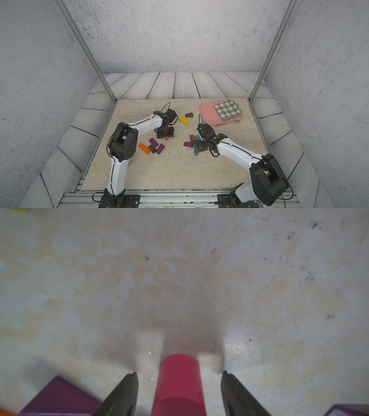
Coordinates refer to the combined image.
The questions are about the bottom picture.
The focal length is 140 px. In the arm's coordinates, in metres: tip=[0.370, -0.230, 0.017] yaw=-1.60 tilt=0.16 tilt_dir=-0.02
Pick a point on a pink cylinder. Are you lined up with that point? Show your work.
Pink cylinder: pixel (179, 384)
Spot straight below the gripper: (175, 373)
Gap right in the picture ≈ 0.001 m
Gap up in the picture ≈ 0.018 m (as if seen from straight overhead; perspective puts the point's pixel below the landing spot)
Picture right, in the arm's axes = (cos(yaw), sin(yaw)) = (cos(-1.60), sin(-1.60)) = (-0.029, -1.000)
Picture up, in the arm's axes = (-sin(yaw), cos(yaw)) = (1.000, -0.029)
Move = gap right · picture right + gap up · picture up = 0.001 · (-0.029, -1.000) + 0.018 · (1.000, -0.029) = (0.018, -0.002) m
New position = tip + move = (0.370, -0.230) + (0.018, -0.002) = (0.388, -0.232) m
Length of the move = √(0.018² + (-0.002)²) = 0.018 m
Lined up (within 0.02 m)? 0.018 < 0.02, so yes
